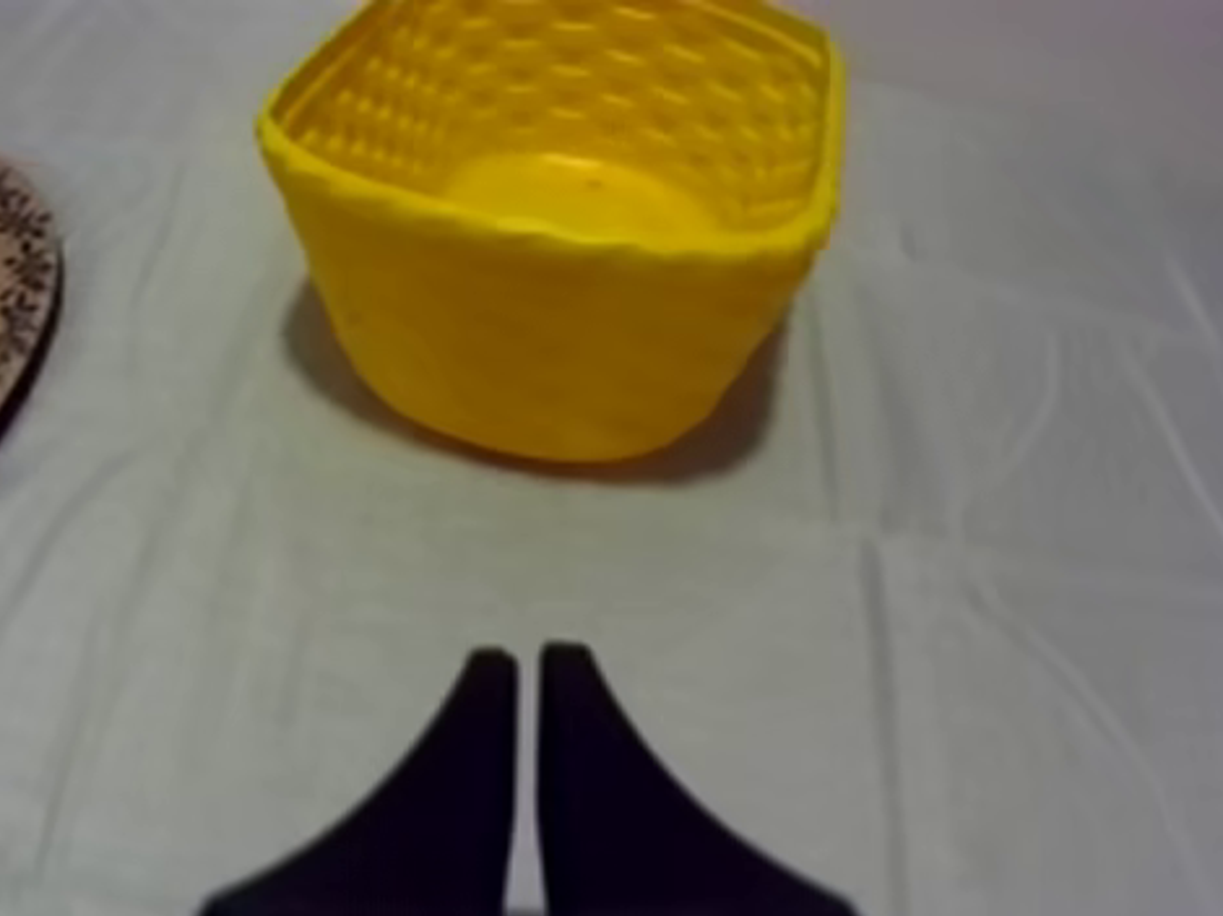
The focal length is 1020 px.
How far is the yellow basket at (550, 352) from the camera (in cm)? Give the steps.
Physical size ~ 15.4 cm
Opposite edges: (297, 232), (828, 232)
Size in the image = 828 - 297 = 531 px
Distance from the camera = focal length * physical size / size in the image = 1020 * 15.4 / 531 = 29.6 cm
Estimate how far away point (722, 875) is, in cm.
7.5
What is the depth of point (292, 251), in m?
0.401
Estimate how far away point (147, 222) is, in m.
0.404
